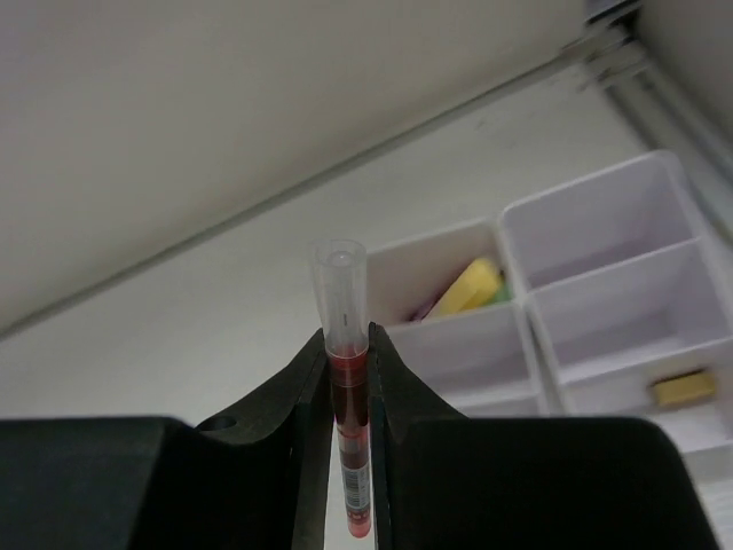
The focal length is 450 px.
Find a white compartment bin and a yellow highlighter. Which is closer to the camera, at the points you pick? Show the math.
White compartment bin: pixel (474, 358), depth: about 32.4 cm
Yellow highlighter: pixel (477, 285), depth: about 27.4 cm
Compare the depths: 27.4 < 32.4
Answer: yellow highlighter
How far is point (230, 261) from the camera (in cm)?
53.1
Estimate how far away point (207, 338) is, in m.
0.50
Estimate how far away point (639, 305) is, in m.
0.30
